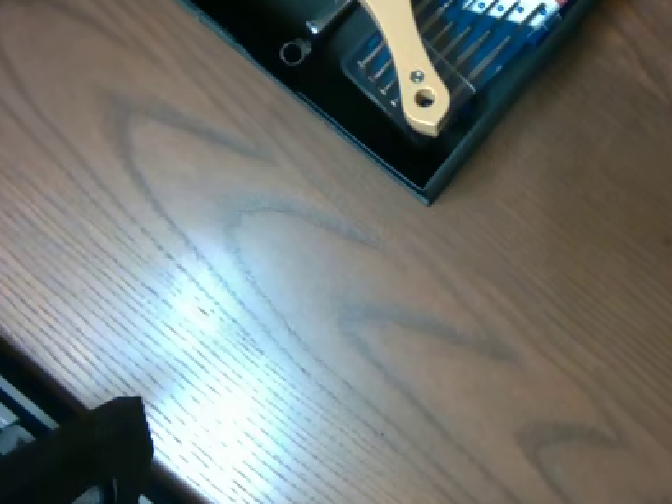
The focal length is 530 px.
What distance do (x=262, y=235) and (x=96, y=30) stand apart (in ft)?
0.548

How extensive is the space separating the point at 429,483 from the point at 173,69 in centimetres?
30.7

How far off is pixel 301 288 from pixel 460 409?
0.126 metres

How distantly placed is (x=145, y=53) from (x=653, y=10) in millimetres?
314

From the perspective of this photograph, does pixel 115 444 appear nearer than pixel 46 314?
Yes

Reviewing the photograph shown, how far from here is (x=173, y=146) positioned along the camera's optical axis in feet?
1.145

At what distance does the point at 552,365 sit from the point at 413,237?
0.387ft

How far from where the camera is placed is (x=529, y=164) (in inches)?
12.38

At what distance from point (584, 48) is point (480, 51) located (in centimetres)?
6.5

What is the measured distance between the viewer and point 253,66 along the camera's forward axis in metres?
0.337

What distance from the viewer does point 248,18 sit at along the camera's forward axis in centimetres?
33.4

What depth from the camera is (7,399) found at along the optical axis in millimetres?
362

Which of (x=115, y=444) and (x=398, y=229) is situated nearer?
(x=115, y=444)

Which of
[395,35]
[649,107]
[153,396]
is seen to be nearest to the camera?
[395,35]

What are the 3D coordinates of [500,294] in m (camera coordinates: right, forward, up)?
(0.102, 0.321, -0.026)

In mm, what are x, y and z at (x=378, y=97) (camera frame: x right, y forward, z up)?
(26, 315, 92)

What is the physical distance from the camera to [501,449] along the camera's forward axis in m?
0.325

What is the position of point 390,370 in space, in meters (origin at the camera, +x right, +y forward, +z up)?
(0.035, 0.334, -0.074)

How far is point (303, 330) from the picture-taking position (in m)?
0.341

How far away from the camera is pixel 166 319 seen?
13.98 inches

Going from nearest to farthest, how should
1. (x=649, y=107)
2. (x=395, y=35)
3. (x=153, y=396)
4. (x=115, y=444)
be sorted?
(x=115, y=444) < (x=395, y=35) < (x=649, y=107) < (x=153, y=396)

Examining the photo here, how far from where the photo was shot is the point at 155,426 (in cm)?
35.9

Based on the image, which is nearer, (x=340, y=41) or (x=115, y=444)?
(x=115, y=444)
